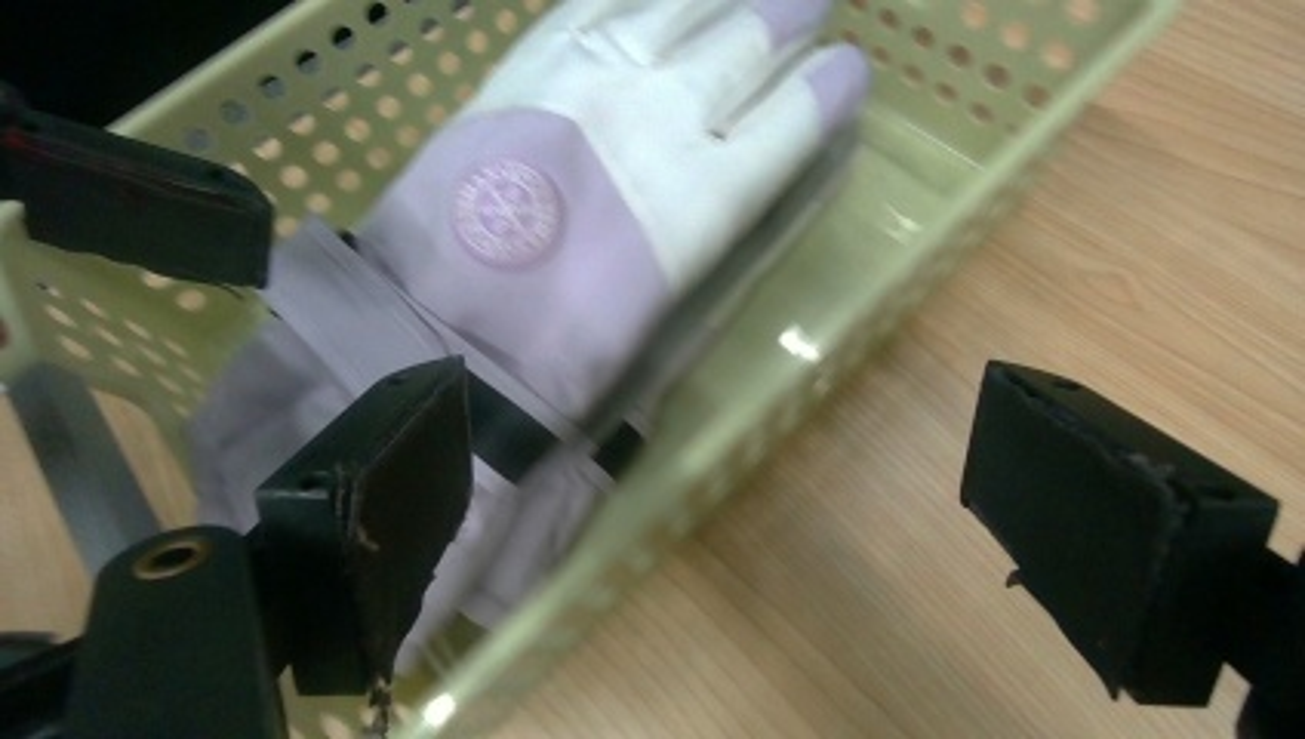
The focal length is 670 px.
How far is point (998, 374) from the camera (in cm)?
9.0
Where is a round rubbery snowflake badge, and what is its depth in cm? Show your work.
Pixel: (509, 204)
Endpoints: (453, 214), (561, 214)
Apparent span = 561 - 453 = 108 px
Real span: about 2.9 cm
Depth = focal length * real span / apparent span = 670 * 2.9 / 108 = 18.0 cm
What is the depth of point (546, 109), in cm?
19.0
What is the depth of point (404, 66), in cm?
24.6
